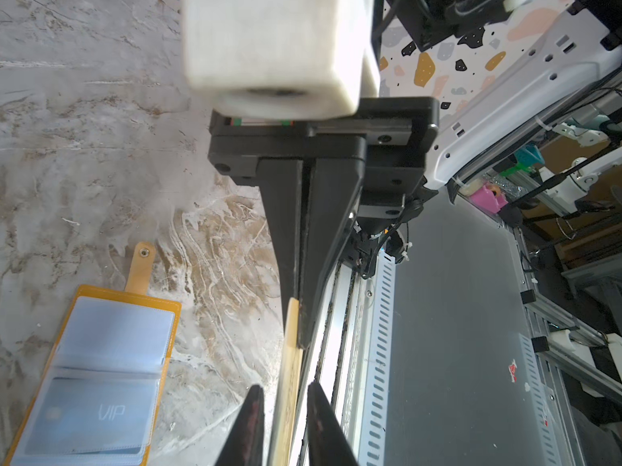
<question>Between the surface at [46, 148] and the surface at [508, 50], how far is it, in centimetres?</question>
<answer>Somewhere around 80.7cm.</answer>
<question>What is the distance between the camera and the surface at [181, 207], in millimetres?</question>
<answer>I'd say 363mm.</answer>
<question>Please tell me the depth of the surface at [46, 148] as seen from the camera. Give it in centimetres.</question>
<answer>Estimated at 31.0cm.</answer>
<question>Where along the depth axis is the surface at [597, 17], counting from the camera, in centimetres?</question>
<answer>29.1cm, roughly.</answer>
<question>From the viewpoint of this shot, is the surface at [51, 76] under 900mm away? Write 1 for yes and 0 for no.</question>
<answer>1</answer>
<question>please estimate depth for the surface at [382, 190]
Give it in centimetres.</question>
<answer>About 15.7cm from the camera.</answer>
